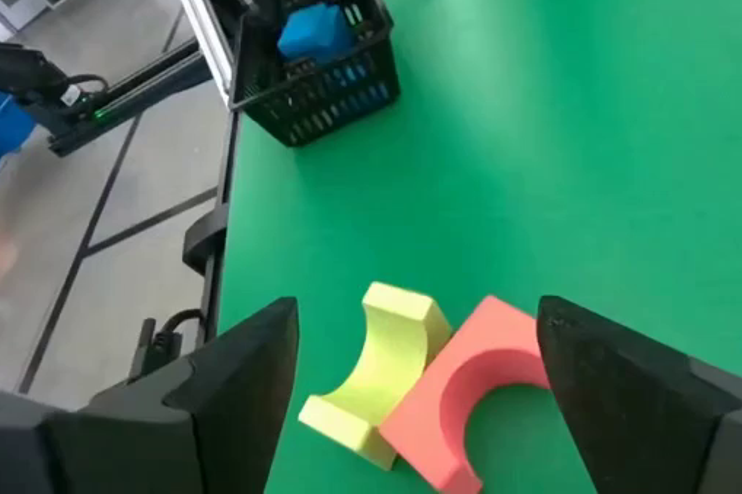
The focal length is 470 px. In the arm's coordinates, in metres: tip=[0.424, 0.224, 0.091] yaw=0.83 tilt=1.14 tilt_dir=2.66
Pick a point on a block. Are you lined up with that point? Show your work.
Block: at (408, 331)
Going straight down, the gripper lands at: (519, 422)
Offset right in the picture ≈ -0.029 m
Offset up in the picture ≈ 0.032 m
Picture right, in the arm's axes = (cos(yaw), sin(yaw)) = (cos(0.83), sin(0.83)) = (0.675, 0.738)
Picture up, in the arm's axes = (-sin(yaw), cos(yaw)) = (-0.738, 0.675)
Move = offset right × picture right + offset up × picture up = -0.029 × (0.675, 0.738) + 0.032 × (-0.738, 0.675) = (-0.043, 0.000) m
Goal = tip + move = (0.424, 0.224) + (-0.043, 0.000) = (0.381, 0.224) m
Length of the move = √((-0.043)² + 0.000²) = 0.043 m
Lined up (within 0.02 m)? 0.043 ≥ 0.02, so no
